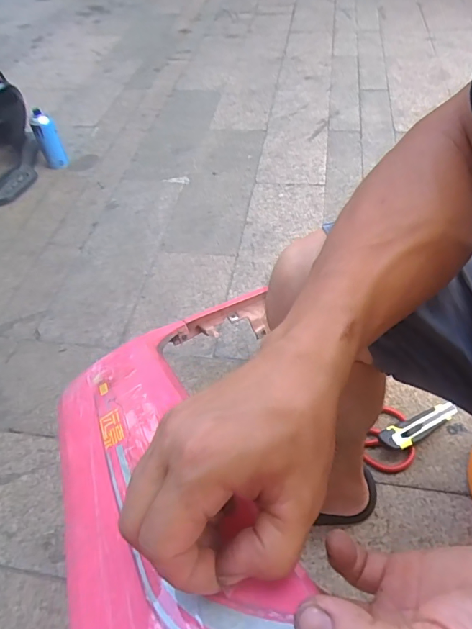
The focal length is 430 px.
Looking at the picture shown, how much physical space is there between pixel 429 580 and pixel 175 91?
5.073 ft

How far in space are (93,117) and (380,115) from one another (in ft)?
2.933

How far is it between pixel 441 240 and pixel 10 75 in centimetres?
166.3

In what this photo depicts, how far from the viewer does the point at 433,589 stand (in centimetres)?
19.4

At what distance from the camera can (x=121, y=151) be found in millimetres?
1261

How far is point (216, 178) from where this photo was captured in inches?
46.29

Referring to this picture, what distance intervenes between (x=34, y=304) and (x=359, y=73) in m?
1.328

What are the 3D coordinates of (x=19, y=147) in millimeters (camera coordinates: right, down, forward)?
(-586, -454, 1164)

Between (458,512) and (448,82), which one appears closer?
(458,512)

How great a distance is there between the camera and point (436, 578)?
19.7 cm

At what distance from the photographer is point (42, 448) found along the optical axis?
28.80 inches

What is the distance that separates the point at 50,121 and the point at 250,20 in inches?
43.92

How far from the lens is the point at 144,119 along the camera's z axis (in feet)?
4.379

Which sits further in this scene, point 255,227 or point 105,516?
point 255,227

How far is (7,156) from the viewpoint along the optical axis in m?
1.167

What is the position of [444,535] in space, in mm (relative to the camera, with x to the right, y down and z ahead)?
(296, 314, 609)

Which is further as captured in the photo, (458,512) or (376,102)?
(376,102)

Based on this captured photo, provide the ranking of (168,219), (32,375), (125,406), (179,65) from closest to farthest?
(125,406)
(32,375)
(168,219)
(179,65)

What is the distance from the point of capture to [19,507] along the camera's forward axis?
2.208 ft

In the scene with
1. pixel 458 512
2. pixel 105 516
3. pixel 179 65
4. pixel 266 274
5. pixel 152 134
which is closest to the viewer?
pixel 105 516

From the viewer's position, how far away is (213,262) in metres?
0.995

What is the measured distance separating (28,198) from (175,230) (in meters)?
0.435

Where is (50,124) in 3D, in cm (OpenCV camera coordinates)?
(-49.9, -51.1, 115.7)
